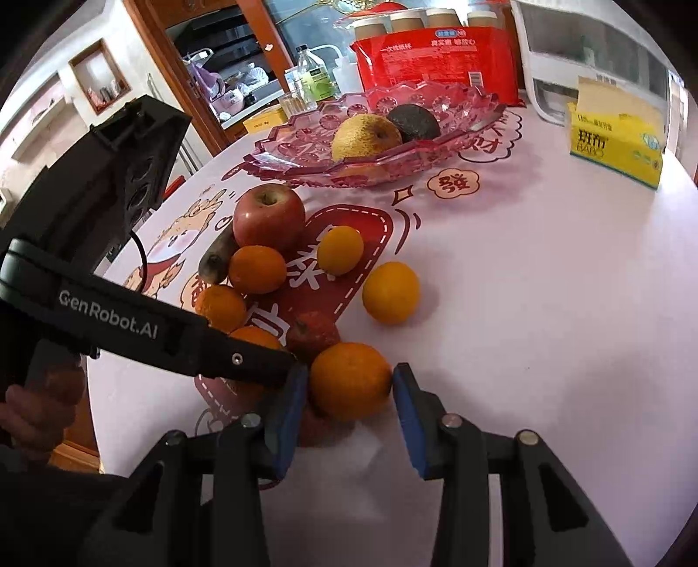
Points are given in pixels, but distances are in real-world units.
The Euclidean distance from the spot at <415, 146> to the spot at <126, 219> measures 17.4 cm.
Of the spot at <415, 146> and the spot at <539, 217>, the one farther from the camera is the spot at <539, 217>.
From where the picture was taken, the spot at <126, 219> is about 10.5 cm away.
